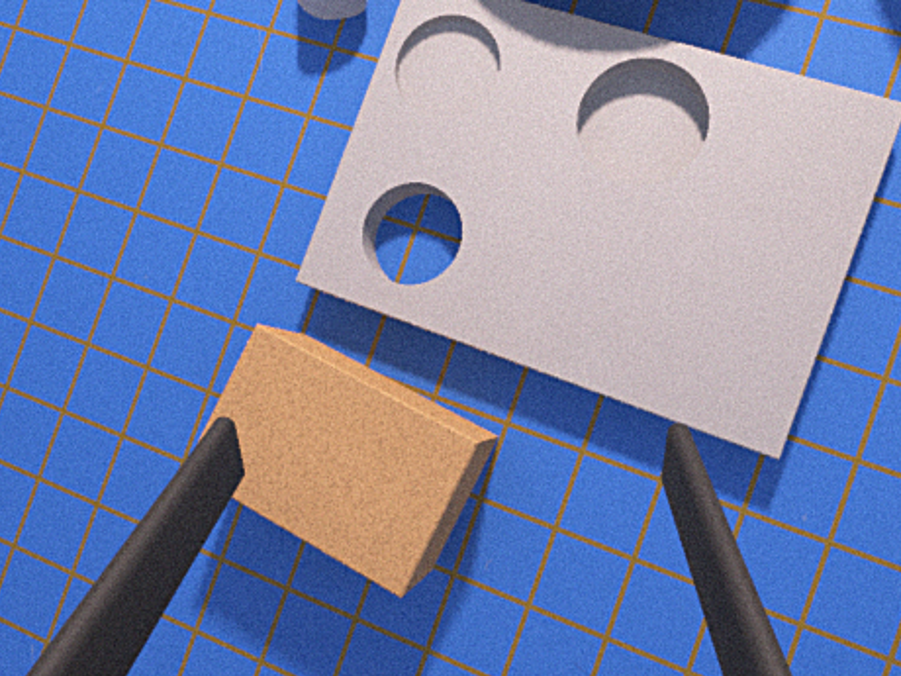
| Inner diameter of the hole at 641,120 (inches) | 2.0 |
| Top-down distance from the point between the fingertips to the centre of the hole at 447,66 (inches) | 5.8 |
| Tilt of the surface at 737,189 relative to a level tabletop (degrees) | 0 |
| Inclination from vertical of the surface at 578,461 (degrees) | 90 |
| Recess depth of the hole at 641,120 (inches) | 0.4 |
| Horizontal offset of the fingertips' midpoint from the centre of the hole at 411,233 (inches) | 3.6 |
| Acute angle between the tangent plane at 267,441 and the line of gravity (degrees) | 90 |
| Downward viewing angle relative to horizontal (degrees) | 75 |
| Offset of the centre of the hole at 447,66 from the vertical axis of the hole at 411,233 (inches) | 2.7 |
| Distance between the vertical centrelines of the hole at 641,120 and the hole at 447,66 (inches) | 3.2 |
